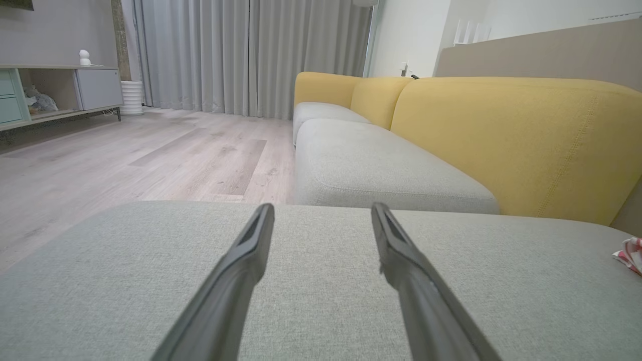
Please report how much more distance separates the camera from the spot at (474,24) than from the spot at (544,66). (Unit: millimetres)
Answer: 656
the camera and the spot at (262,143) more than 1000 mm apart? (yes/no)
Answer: Yes.
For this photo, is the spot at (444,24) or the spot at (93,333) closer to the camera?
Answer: spot at (93,333)
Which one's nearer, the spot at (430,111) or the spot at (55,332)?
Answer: spot at (55,332)
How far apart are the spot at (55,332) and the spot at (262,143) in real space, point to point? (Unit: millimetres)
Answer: 2080
